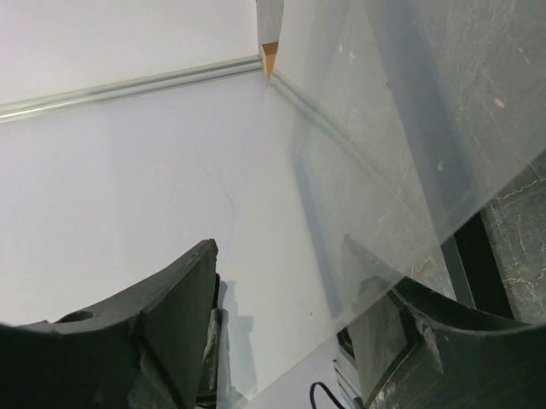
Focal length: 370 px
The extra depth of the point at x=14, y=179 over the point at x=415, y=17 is sixty-eight centimetres.
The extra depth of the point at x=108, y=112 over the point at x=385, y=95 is sixty-seven centimetres.
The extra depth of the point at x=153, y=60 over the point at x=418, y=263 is sixty centimetres.
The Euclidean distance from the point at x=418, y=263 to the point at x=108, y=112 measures eighty-six centimetres.
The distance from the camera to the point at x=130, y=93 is ninety centimetres.
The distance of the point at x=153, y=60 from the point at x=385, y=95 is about seventy-five centimetres.
